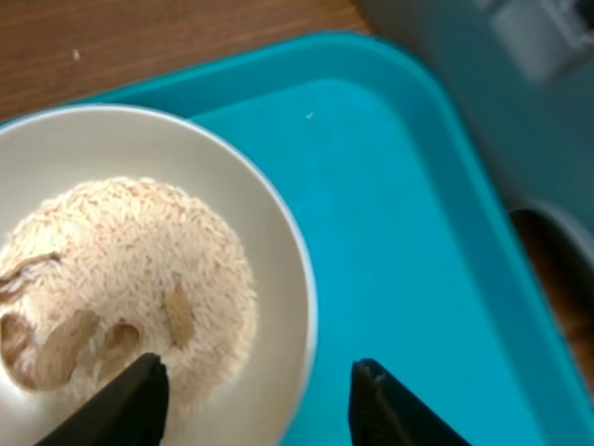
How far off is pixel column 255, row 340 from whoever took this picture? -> 14.8 cm
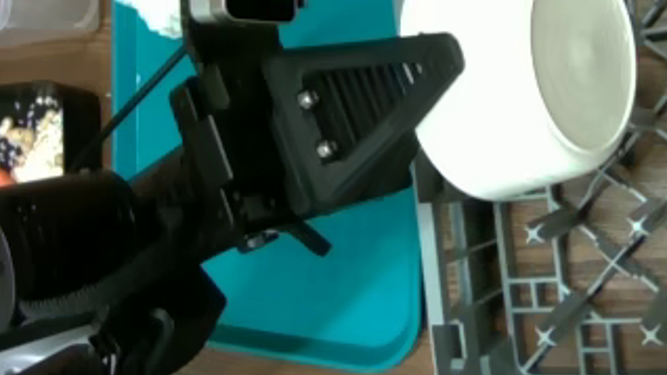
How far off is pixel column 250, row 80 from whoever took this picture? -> 27.1 cm
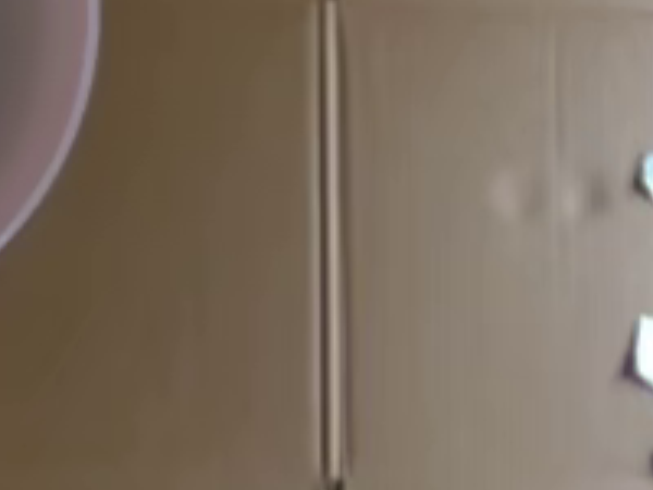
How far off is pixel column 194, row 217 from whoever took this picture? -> 81.5 cm
